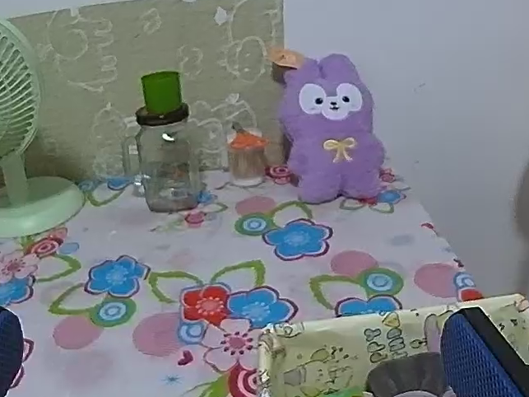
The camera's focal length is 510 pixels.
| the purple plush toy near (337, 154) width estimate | 5 inches. |
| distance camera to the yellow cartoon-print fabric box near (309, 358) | 13 inches. |
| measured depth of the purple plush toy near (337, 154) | 27 inches. |
